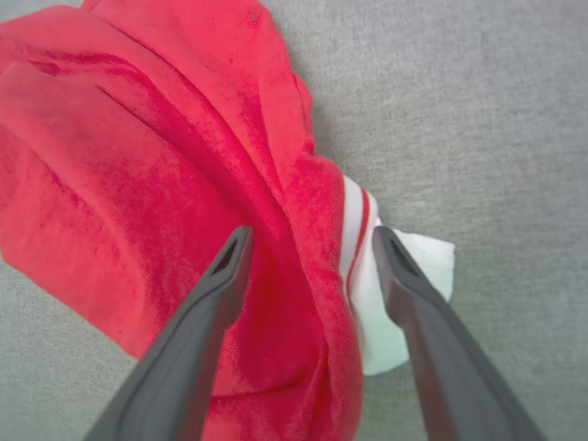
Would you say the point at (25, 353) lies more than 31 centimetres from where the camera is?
Nope
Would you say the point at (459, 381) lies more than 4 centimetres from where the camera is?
Yep
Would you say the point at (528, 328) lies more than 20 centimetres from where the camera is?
Nope
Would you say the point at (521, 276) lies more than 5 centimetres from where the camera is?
Yep
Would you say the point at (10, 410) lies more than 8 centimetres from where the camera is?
Yep
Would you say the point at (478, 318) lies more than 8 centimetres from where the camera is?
Yep
